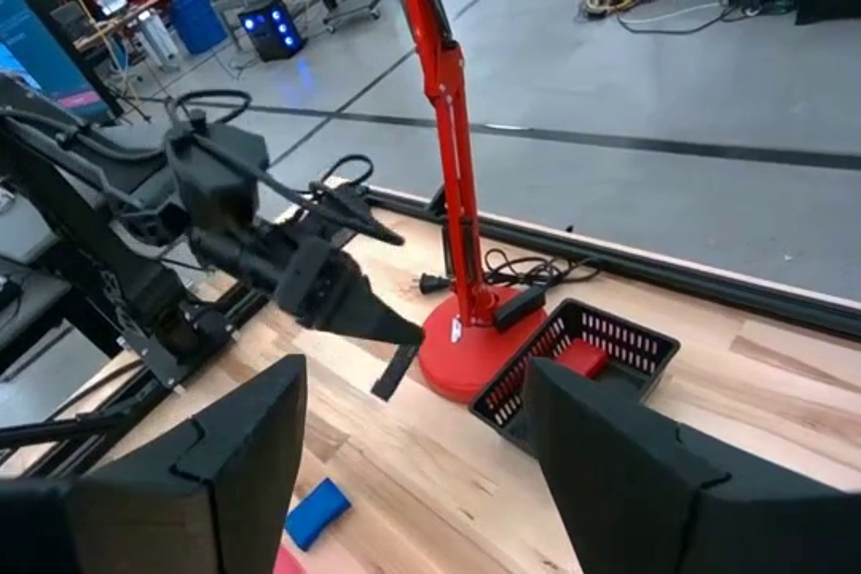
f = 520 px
side offset from the gripper to the blue block at <324, 504> (centimeters; use signs: + is right): -6
Wrist image vertical direction from the gripper axis for the blue block at <324, 504>: down
forward gap from the jaw tips along the gripper's pointing direction to the black basket at <640, 348> (centimeters): 33
lateral correction for the black basket at <640, 348>: right
